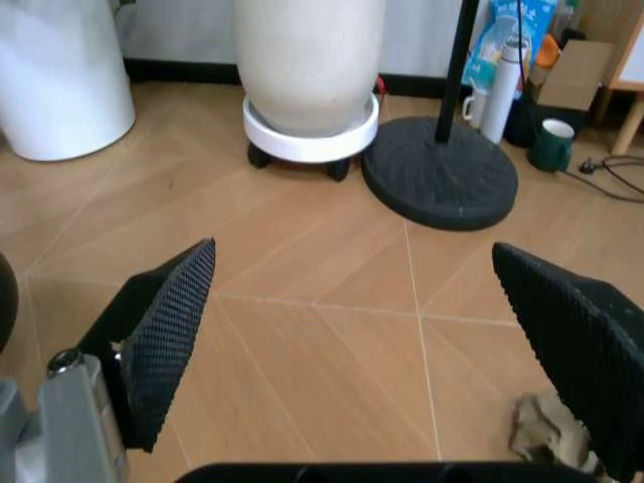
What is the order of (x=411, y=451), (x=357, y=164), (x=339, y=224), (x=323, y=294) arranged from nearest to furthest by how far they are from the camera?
(x=411, y=451) < (x=323, y=294) < (x=339, y=224) < (x=357, y=164)

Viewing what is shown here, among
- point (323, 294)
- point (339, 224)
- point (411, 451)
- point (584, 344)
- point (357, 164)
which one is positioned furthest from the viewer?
point (357, 164)

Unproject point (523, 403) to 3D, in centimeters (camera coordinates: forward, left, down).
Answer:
(50.6, -32.1, 18.9)

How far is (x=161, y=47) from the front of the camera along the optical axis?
49.46 inches

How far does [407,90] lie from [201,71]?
807 mm

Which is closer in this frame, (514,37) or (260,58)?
(260,58)

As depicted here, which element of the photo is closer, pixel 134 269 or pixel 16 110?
pixel 134 269

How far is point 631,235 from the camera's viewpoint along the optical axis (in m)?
0.789

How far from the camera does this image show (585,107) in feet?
3.104

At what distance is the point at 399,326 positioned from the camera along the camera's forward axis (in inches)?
24.21

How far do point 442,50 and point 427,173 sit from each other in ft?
1.828

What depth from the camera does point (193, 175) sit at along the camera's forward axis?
0.906 m

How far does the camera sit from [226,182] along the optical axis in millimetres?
887

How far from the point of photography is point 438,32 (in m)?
1.164

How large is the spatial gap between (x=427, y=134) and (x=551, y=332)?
918 mm

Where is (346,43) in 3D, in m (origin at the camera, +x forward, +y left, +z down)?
(0.717, -0.060, -0.329)

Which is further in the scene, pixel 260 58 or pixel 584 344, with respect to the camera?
pixel 260 58

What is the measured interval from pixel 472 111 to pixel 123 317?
1.200 meters

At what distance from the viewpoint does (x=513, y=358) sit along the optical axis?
579 millimetres

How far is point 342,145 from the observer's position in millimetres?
837

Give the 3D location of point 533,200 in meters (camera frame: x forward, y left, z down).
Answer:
(0.865, -0.574, -0.084)

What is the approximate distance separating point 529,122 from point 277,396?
97.4cm

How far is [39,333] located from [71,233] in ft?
0.737
